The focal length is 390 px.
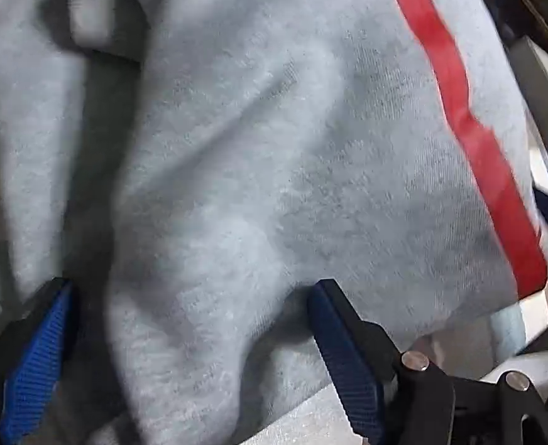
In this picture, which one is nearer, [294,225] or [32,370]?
[32,370]

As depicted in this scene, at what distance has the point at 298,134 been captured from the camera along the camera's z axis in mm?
109

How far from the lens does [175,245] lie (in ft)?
0.292

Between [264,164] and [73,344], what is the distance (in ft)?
0.245

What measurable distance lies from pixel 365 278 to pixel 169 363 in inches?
2.57

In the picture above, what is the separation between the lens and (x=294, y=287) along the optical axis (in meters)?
0.117

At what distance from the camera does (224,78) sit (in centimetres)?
10.0

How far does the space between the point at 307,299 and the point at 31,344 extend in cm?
7.8

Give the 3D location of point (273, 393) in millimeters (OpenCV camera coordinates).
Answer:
(2, 50, 109)

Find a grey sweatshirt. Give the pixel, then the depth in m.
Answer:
(256,110), 0.103 m

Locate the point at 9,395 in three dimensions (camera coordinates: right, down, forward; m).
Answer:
(-0.049, 0.036, 0.058)

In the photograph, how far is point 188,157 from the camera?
0.097 meters

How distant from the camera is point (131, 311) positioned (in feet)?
0.297

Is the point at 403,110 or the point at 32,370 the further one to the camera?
the point at 403,110

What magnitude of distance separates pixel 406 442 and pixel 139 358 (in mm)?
65

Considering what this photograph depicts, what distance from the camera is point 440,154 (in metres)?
0.117

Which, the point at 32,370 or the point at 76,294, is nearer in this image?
the point at 32,370

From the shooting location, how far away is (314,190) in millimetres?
113
